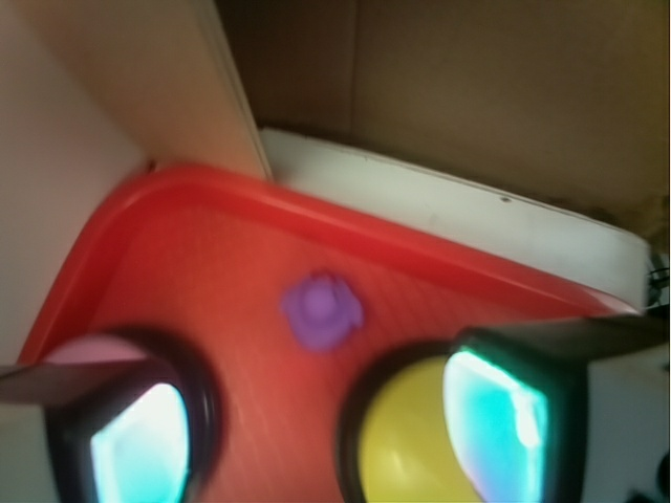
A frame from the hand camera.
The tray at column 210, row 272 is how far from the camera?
6.6 inches.
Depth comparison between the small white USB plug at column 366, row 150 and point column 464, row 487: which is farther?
I can't answer that: there isn't a small white USB plug in the photo.
